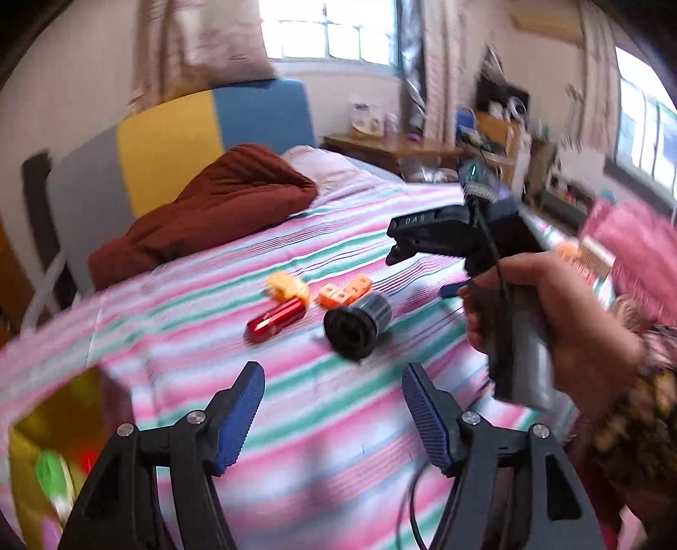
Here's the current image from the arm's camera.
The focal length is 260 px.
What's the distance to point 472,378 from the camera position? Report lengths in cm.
That's 23.0 cm.
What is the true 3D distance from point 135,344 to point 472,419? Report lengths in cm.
That's roughly 36.6 cm.
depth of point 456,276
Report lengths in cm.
It's about 35.4 cm away.
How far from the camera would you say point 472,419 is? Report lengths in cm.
Around 7.2 cm.
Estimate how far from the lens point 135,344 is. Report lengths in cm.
Its depth is about 26.9 cm.
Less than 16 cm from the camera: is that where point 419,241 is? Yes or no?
no
